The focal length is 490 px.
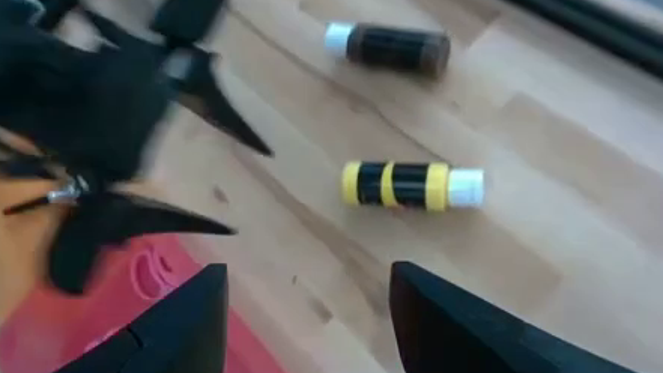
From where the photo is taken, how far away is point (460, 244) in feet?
1.195

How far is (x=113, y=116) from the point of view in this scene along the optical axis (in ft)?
0.662

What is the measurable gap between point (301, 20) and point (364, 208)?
7.87 inches

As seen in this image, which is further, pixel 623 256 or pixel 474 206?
pixel 474 206

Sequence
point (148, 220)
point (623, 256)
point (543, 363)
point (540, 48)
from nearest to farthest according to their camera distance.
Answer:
point (543, 363) < point (148, 220) < point (623, 256) < point (540, 48)

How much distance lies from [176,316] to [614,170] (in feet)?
1.138

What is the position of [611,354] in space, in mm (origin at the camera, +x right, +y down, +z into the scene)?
(170, 103, 317)

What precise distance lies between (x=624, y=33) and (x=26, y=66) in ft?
1.229

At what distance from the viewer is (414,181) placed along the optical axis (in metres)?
0.355

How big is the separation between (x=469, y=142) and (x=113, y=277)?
0.343 metres

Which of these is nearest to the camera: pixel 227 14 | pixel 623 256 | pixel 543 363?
pixel 543 363

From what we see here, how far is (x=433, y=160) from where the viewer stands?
1.279ft

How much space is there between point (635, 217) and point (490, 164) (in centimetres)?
9.4

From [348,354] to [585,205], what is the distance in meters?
0.193

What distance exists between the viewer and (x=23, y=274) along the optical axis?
0.492 m

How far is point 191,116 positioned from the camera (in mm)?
482

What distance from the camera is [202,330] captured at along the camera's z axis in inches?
2.89

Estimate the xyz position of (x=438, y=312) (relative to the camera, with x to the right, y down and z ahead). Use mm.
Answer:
(18, 21, 85)

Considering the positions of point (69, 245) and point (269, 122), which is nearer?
point (69, 245)

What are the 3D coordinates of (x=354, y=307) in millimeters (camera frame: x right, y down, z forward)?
(16, 92, 374)

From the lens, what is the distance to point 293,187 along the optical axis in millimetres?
421

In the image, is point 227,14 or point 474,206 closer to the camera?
point 474,206

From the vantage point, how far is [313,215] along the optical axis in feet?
1.337
